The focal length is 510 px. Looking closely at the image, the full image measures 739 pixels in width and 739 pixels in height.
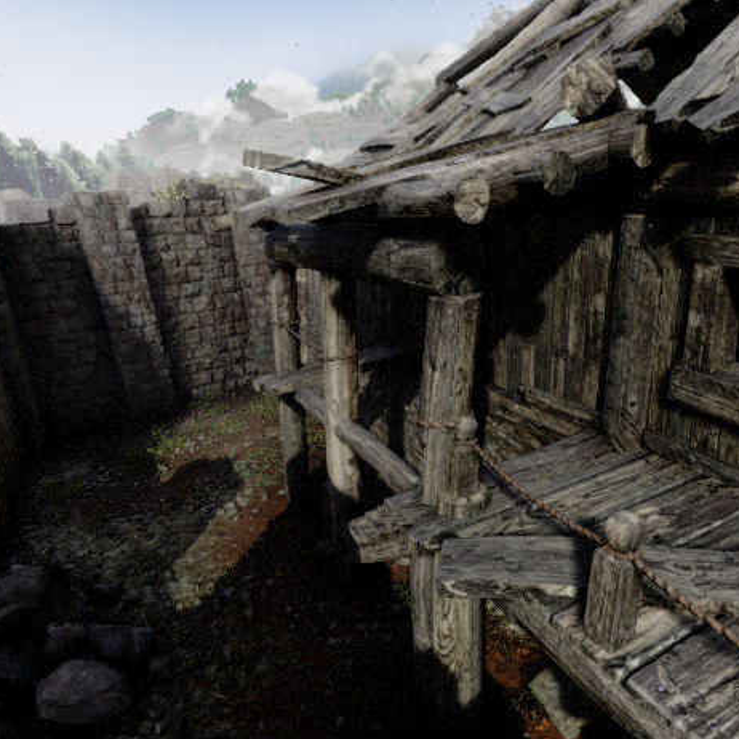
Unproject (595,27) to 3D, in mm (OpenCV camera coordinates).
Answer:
(3191, -4803, 7168)

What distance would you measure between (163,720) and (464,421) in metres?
4.73

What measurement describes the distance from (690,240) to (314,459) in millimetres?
8573

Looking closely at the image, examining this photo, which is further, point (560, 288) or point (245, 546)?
point (245, 546)

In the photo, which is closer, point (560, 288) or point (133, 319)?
point (560, 288)

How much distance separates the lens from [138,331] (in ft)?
48.3

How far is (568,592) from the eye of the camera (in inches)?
130

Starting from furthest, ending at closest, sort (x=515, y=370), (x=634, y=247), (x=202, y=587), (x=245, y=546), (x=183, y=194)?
(x=183, y=194) → (x=245, y=546) → (x=202, y=587) → (x=515, y=370) → (x=634, y=247)

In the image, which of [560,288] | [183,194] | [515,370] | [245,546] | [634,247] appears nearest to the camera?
[634,247]

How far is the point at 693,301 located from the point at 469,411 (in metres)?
2.19

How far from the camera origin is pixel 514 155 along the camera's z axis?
13.1ft

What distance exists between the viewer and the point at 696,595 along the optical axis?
3.11m

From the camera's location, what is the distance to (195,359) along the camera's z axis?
53.5 feet

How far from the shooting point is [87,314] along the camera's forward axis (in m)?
14.2

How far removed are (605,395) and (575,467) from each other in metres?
0.89

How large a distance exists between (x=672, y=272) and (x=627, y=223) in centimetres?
61

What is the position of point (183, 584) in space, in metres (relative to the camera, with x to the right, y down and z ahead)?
(-2.80, 3.24, 7.74)

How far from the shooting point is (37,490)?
1125cm

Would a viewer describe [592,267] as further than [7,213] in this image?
No

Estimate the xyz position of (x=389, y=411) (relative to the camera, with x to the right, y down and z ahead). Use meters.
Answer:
(0.40, 0.83, 9.98)

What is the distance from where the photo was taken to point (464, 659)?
4.61 meters

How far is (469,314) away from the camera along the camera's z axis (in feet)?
13.2

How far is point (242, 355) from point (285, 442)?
9104 mm
